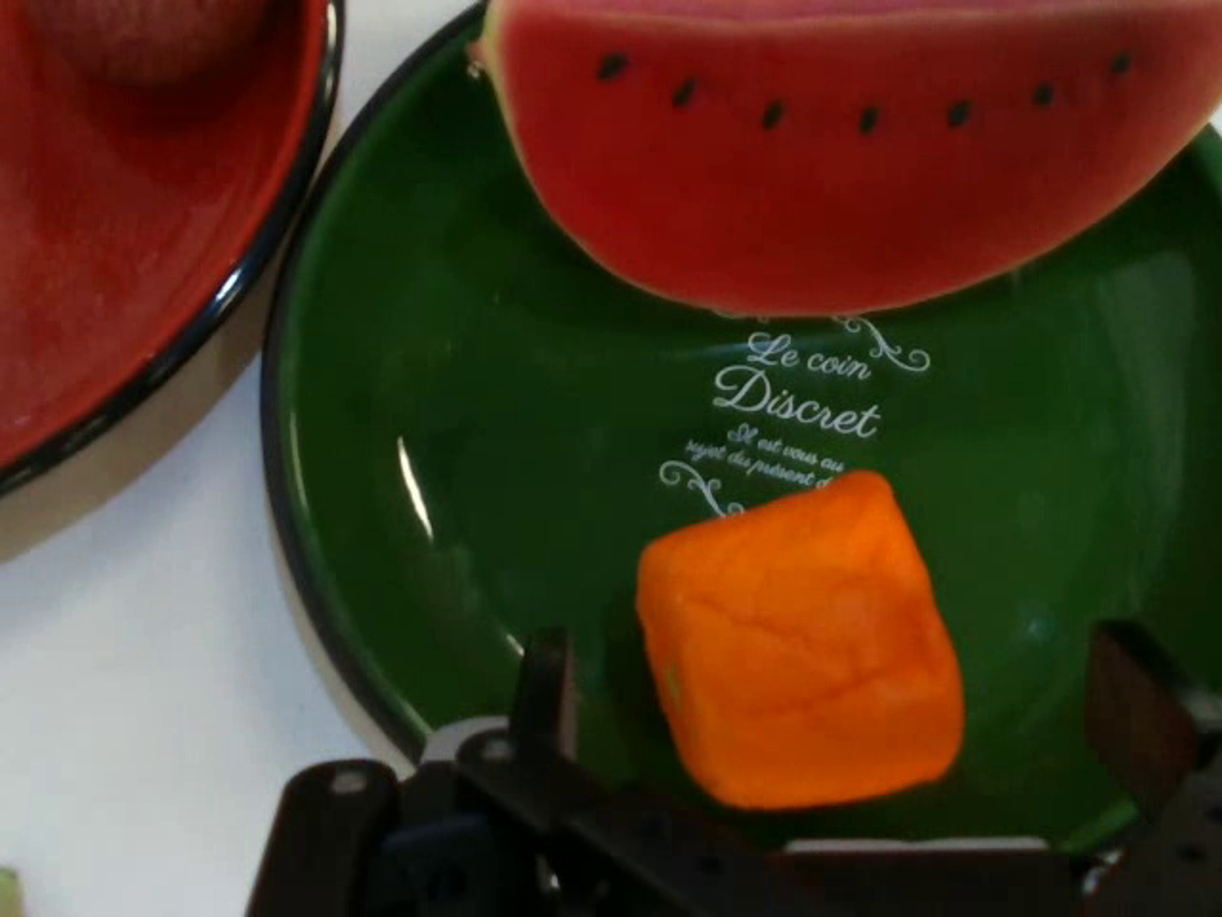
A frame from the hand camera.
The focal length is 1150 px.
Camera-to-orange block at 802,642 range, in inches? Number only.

8

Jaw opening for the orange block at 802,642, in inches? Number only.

2

